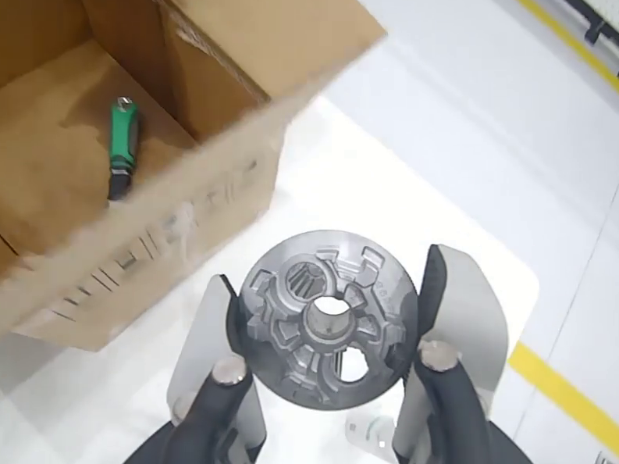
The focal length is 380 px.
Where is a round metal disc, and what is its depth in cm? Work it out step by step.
Pixel: (296, 340)
Opposite edges: (328, 230), (328, 409)
Span in pixels = 409 - 230 = 179 px
True span: about 5.2 cm
Distance from the camera = focal length * true span / span in pixels = 380 * 5.2 / 179 = 11.0 cm
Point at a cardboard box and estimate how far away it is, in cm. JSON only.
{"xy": [11, 10], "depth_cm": 34.3}
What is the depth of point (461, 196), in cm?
137.1
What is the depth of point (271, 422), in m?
0.38
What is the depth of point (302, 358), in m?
0.11
